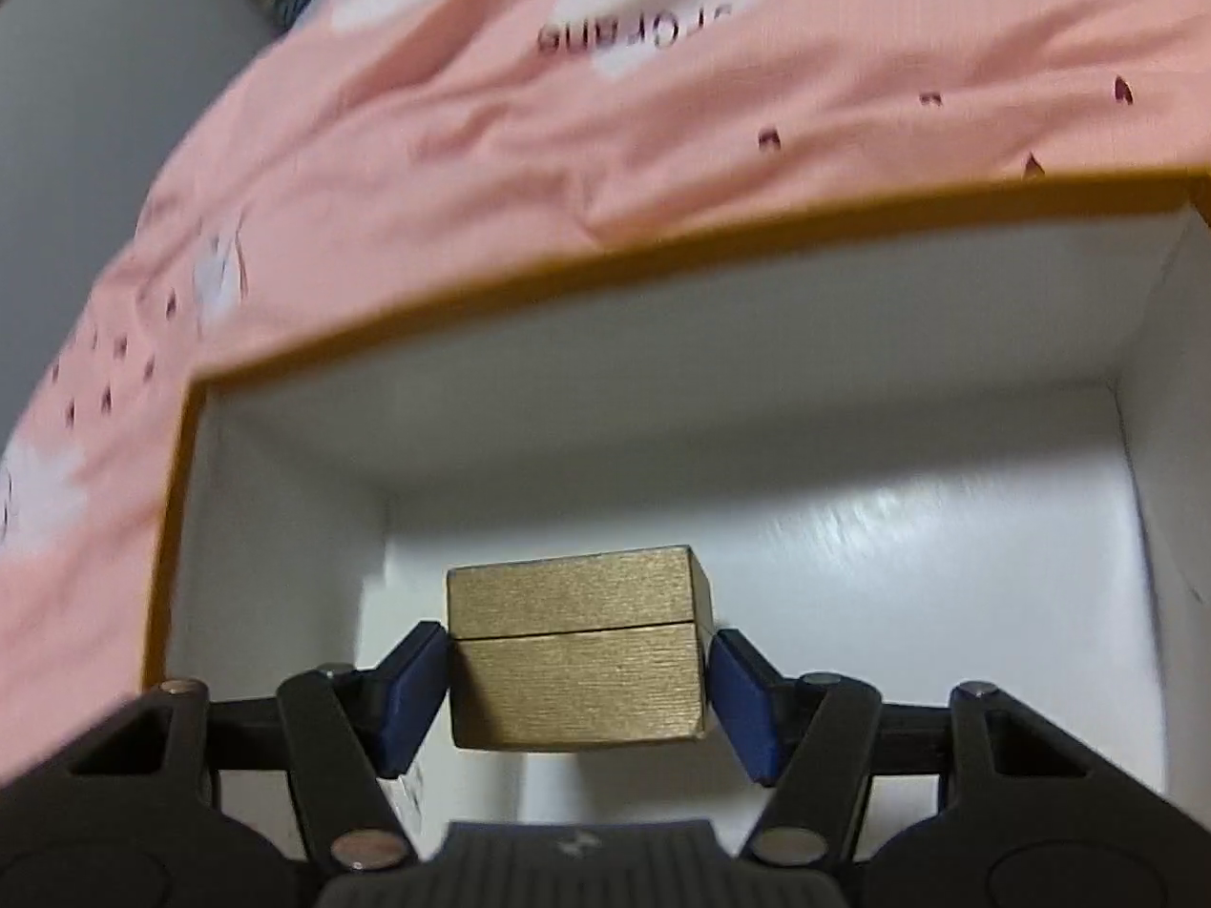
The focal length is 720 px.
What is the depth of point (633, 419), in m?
0.239
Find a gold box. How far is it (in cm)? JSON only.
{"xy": [574, 654], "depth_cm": 13.0}
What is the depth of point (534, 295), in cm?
17.3
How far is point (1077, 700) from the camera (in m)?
0.178
